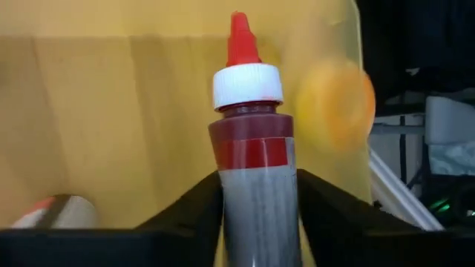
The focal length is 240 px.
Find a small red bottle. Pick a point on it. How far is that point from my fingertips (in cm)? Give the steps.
Where the fingertips would meet: at (261, 178), depth ≈ 11.0 cm
Small red bottle: at (251, 136), depth ≈ 8.1 cm
Forward = object depth - fingertip depth = 8.1 - 11.0 = -2.9 cm
Right of the fingertips ≈ -0.6 cm
Down from the fingertips ≈ -1.9 cm
Total distance = sqrt(forward^2 + right^2 + down^2) = sqrt((-2.9)^2 + (-0.6)^2 + (-1.9)^2) = 3.5 cm
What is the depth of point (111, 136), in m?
0.136
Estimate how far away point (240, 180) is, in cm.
8.1
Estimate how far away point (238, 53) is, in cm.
8.6
